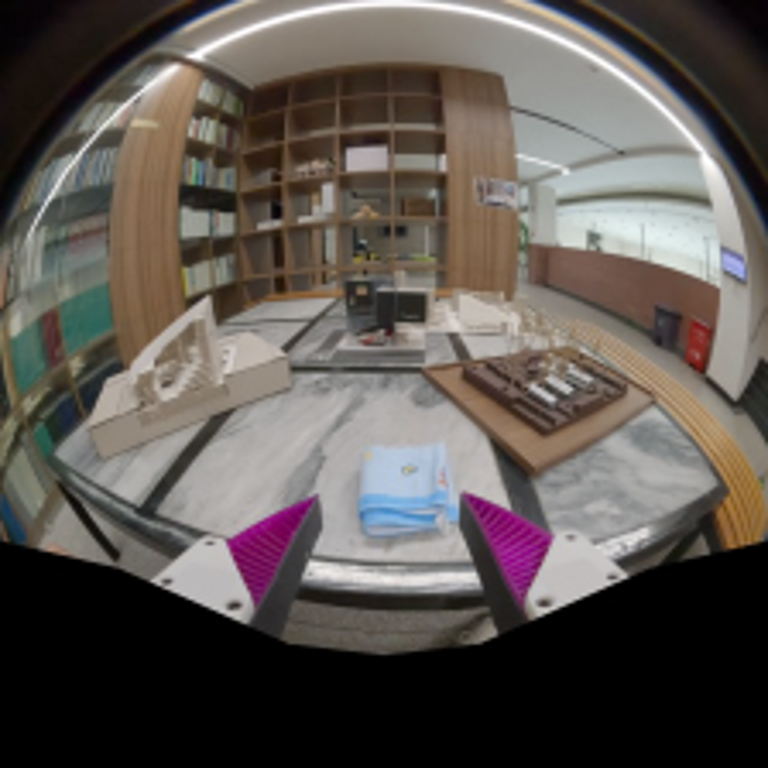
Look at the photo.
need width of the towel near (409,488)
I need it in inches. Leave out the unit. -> 4.8
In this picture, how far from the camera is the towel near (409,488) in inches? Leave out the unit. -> 15.8
